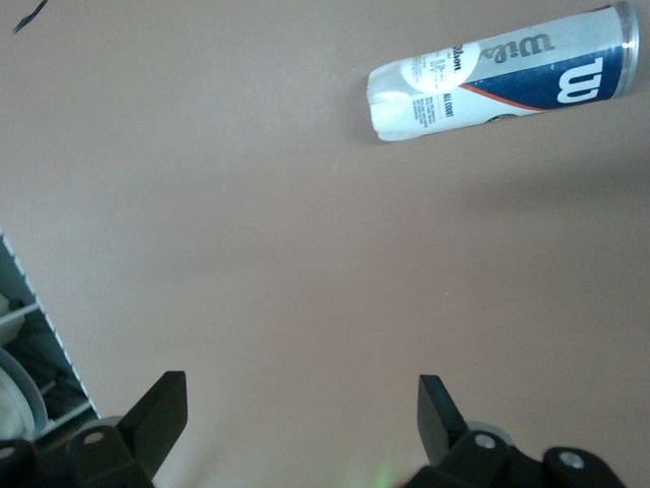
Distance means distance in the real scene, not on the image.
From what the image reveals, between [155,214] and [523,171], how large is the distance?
49.0 centimetres

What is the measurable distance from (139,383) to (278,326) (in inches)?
13.45

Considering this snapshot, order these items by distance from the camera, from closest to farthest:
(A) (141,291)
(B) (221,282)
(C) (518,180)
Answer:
(C) (518,180) → (B) (221,282) → (A) (141,291)

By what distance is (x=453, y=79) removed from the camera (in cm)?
34.7

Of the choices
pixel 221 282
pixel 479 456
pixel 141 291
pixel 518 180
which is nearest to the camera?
pixel 479 456

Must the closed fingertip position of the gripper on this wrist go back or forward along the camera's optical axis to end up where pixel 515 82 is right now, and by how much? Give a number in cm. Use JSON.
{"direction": "forward", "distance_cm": 17.1}

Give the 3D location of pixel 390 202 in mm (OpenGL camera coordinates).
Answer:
(76, 55, -477)

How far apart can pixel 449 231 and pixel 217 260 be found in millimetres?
328

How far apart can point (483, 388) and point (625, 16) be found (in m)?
0.441

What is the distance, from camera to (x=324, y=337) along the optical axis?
1.897ft

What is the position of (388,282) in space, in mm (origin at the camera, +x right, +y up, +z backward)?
(79, -44, -517)

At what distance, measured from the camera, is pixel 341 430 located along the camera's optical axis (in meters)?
0.641

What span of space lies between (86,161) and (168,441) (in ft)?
1.859

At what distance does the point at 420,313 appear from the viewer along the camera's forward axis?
1.712ft

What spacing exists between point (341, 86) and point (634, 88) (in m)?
0.287

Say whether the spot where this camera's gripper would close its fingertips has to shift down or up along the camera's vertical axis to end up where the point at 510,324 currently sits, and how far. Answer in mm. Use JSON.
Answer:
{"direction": "down", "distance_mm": 34}

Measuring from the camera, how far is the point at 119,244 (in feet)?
2.028

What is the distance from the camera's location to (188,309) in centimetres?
63.0

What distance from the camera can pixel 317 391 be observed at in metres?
0.623

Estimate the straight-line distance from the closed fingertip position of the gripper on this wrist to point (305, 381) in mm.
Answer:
483

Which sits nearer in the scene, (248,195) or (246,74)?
(246,74)

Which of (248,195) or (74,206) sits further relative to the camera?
(74,206)

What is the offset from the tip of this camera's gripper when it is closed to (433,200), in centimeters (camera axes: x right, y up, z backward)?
(13.4, 11.8, -29.8)

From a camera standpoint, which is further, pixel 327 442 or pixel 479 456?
pixel 327 442

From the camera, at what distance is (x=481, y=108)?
0.354m

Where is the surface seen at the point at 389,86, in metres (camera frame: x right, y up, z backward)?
(0.057, 0.151, -0.367)

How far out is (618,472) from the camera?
1.744 feet
